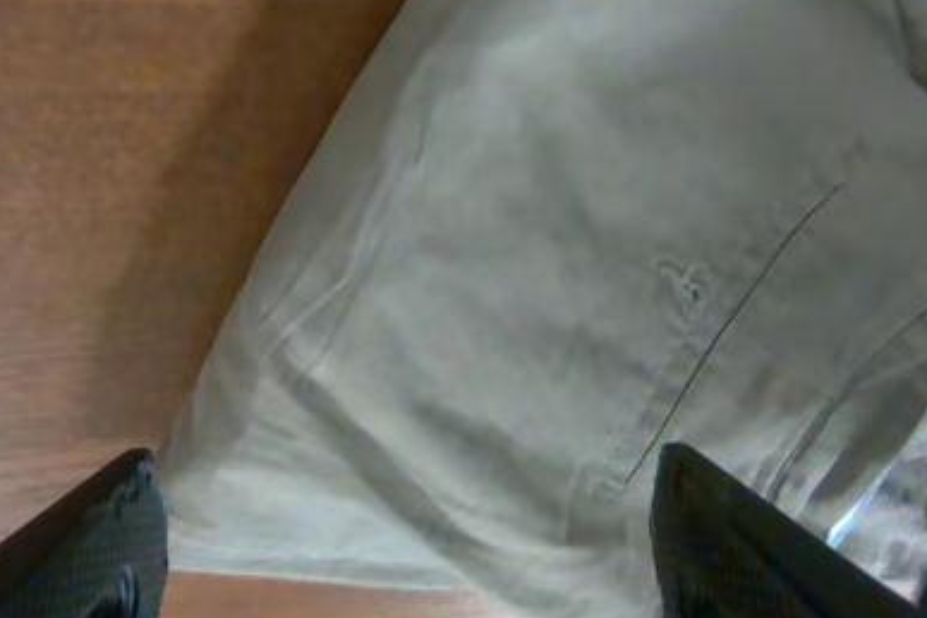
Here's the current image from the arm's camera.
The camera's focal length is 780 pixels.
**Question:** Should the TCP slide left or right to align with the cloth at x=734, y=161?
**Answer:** right

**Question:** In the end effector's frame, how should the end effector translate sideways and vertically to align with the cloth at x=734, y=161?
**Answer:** right by 10.8 cm and down by 2.8 cm

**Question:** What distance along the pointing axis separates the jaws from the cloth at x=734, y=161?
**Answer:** roughly 17.4 cm

